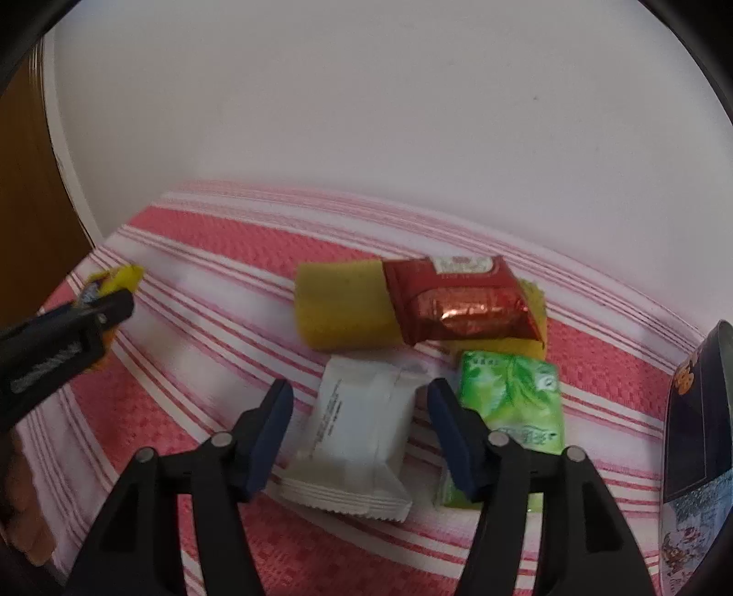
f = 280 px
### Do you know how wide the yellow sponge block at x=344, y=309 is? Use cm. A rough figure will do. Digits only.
5

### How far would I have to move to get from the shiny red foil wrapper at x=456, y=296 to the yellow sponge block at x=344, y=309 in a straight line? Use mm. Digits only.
51

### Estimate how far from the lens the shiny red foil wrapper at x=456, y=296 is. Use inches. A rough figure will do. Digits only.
5

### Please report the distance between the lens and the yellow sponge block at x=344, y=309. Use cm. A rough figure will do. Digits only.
13

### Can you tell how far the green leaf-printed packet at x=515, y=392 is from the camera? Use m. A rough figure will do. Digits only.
0.10

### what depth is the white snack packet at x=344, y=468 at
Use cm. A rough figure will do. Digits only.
9

